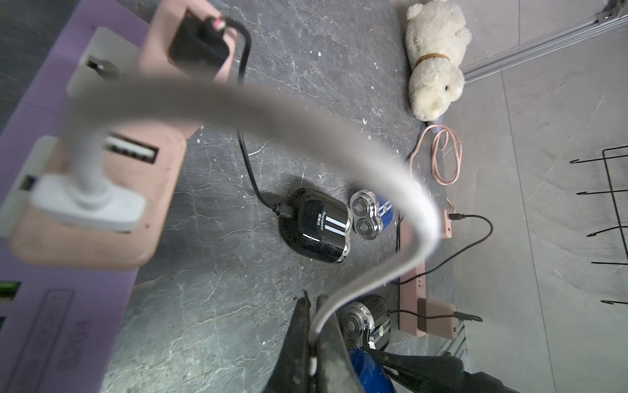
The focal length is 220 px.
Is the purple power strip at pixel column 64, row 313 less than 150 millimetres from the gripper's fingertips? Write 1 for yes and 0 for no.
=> 1
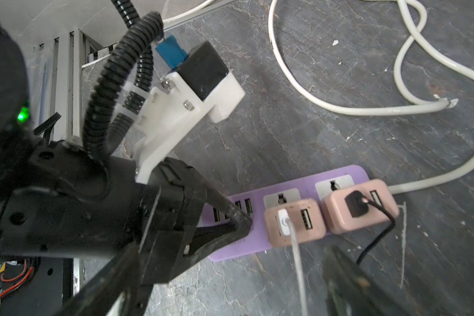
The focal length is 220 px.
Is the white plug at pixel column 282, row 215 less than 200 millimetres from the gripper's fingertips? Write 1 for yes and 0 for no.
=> 1
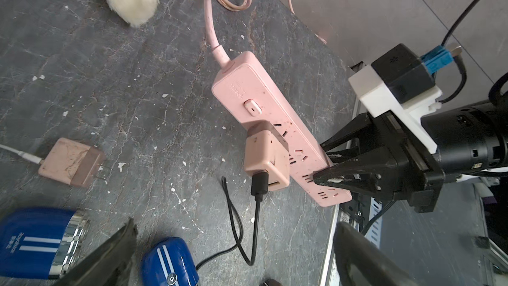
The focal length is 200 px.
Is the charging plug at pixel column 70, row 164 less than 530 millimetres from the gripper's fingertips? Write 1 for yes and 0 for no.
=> 1
